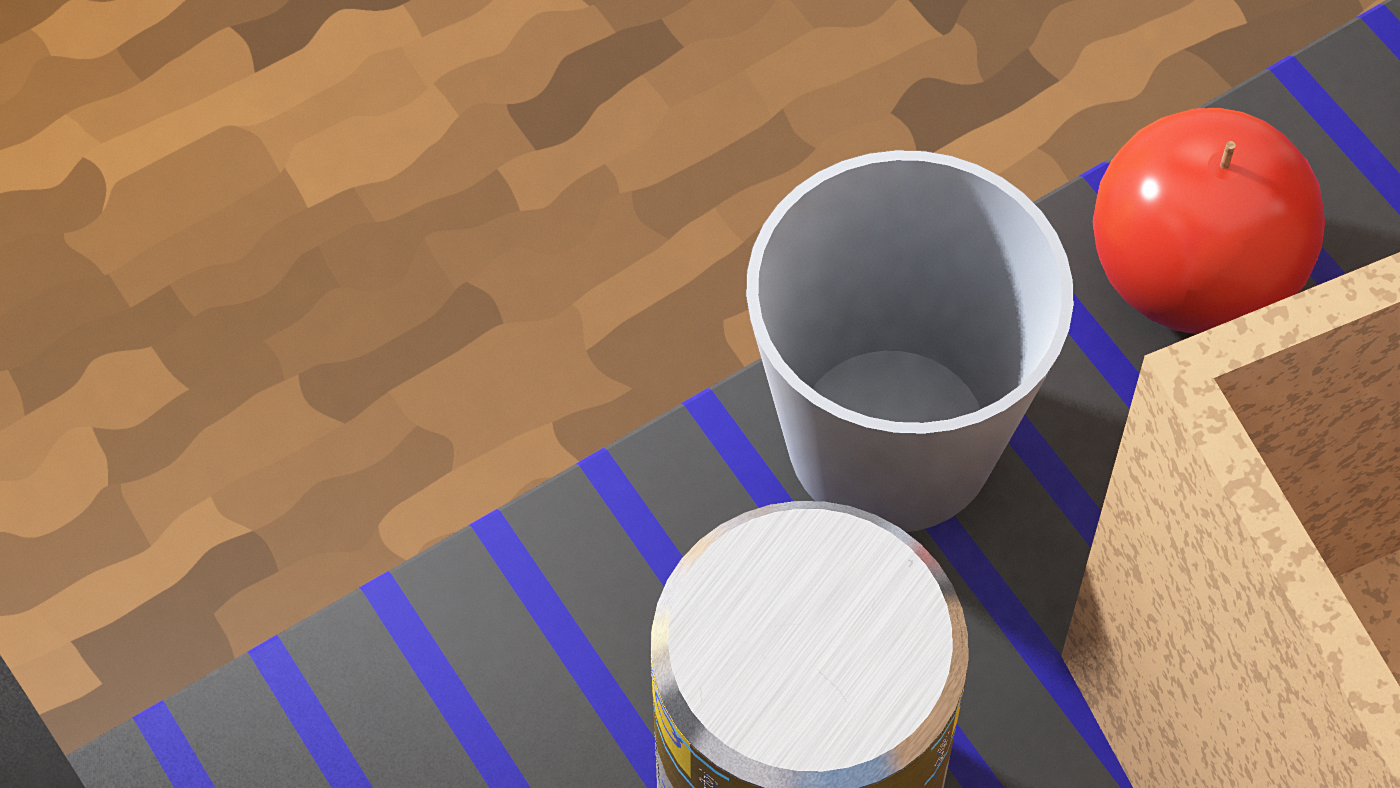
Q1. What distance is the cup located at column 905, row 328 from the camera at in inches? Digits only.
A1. 31.8

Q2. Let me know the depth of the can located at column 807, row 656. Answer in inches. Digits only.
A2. 25.9

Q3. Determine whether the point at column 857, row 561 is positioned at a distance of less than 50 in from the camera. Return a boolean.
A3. True

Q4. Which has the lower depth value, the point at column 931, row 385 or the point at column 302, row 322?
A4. point at column 931, row 385

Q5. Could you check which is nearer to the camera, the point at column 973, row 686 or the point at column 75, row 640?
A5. point at column 973, row 686

